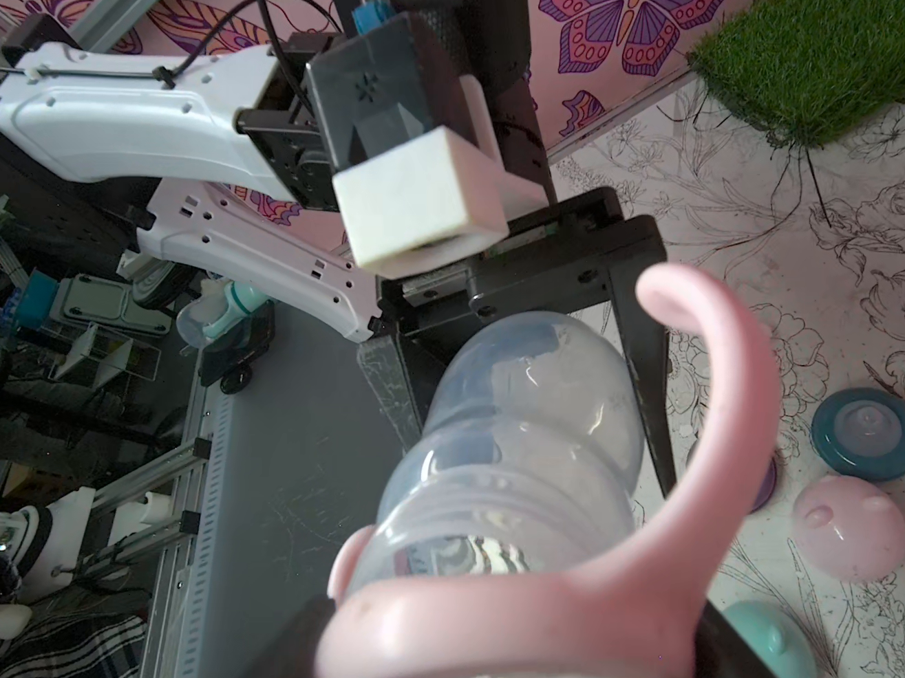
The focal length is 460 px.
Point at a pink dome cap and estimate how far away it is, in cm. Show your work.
Location: (851, 528)
Edge pixels: (827, 574), (872, 484)
Size in pixels = √((872 - 827)² + (574 - 484)²) = 101 px
True size ≈ 6.5 cm
Depth = focal length · true size / size in pixels = 460 · 6.5 / 101 = 29.6 cm
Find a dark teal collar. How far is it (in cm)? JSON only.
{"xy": [868, 432], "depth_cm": 33.8}
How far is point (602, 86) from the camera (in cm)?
66.8
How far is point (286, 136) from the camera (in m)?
0.221
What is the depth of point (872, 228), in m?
0.418
